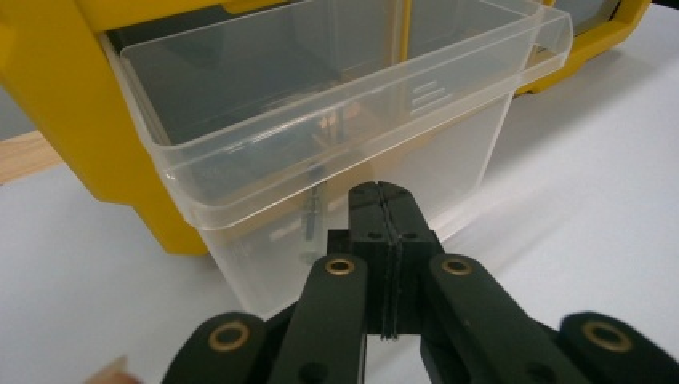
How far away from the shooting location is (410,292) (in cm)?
7.5

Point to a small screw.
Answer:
[311, 218]

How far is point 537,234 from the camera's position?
0.173 meters

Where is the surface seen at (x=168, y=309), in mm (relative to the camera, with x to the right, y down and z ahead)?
(-75, 52, 153)

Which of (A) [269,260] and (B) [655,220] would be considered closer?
(A) [269,260]

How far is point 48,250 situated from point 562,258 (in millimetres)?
258

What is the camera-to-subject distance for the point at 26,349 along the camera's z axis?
0.143 meters

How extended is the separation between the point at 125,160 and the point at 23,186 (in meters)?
0.160

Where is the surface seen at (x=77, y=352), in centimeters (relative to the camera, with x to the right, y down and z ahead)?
(-10.7, 6.6, 14.1)

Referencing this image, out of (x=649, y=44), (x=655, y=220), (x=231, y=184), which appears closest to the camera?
(x=231, y=184)

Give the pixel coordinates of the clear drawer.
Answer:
[321,160]

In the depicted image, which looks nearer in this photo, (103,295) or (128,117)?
(128,117)

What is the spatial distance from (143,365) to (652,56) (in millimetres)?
420

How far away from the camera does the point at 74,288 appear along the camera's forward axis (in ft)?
0.533

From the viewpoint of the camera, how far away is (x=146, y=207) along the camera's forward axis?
0.426 ft

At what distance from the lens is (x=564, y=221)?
0.179m

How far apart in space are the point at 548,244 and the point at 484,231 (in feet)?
0.099

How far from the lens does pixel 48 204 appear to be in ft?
0.664

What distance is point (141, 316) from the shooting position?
0.496 ft
